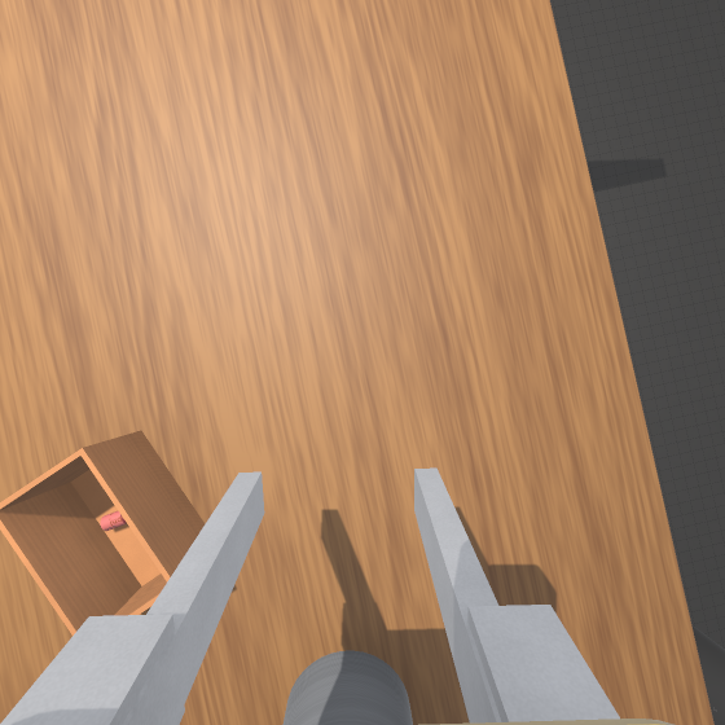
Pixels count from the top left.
Of the point at (508, 171) and the point at (614, 205), the lower depth value goes to the point at (508, 171).
From the lens, the point at (532, 431) is about 27.7 centimeters away.
From where the picture was taken, the bin at (95, 554) is about 24.9 centimeters away.
The z-distance from the camera to the point at (382, 170) is 27.7 centimeters.
Taking depth into account, the point at (614, 205) and the bin at (95, 554) are 143.3 centimeters apart.
The scene depth at the point at (205, 446) is 27.1 centimeters.
Looking through the camera, the point at (298, 496) is about 27.3 centimeters away.
